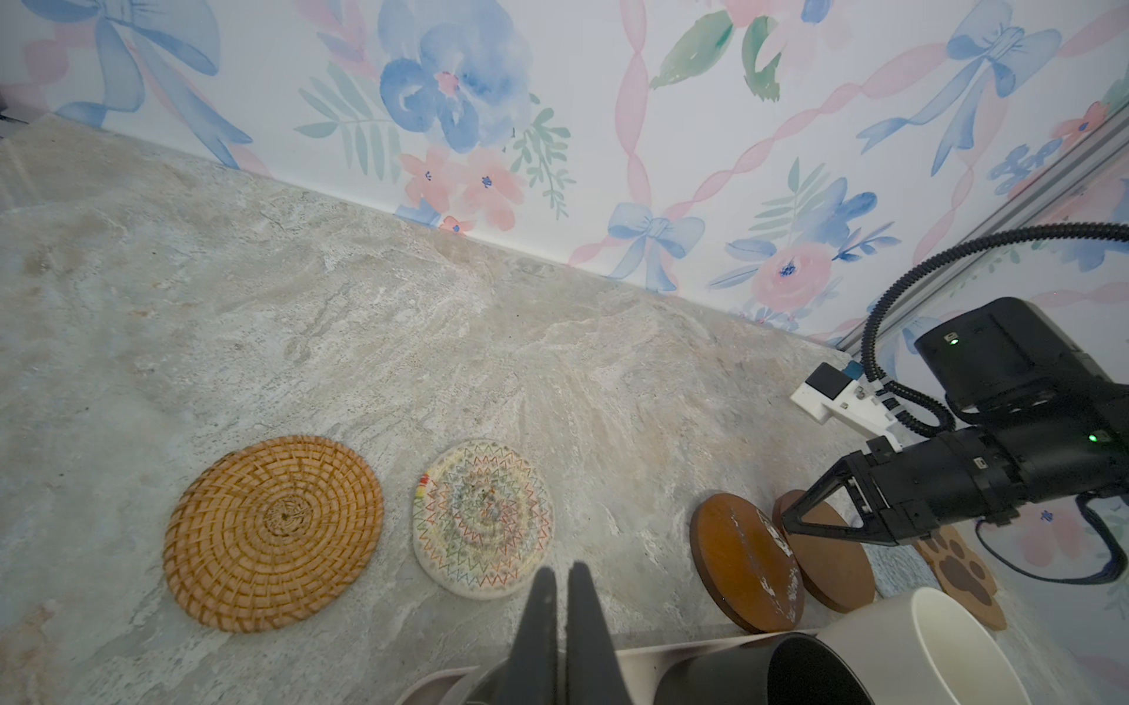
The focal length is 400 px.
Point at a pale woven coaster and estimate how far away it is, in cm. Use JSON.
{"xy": [483, 519], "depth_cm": 28.1}
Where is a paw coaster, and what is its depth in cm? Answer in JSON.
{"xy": [968, 567], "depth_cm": 47.3}
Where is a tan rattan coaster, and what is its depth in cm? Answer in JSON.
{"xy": [272, 533], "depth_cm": 23.0}
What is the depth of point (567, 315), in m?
0.474
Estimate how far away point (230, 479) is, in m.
0.237
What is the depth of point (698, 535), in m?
0.340
